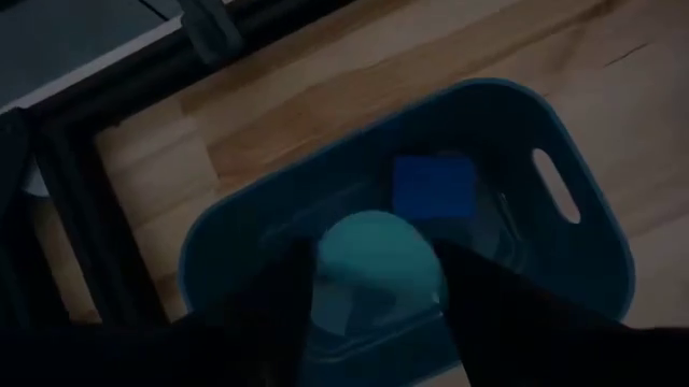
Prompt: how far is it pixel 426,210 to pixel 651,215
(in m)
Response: 0.120 m.

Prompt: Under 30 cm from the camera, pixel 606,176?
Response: Yes.

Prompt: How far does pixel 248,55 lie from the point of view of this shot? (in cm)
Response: 19.9 cm.

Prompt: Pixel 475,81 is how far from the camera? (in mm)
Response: 126 mm.

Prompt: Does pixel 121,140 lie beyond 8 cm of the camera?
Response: Yes.

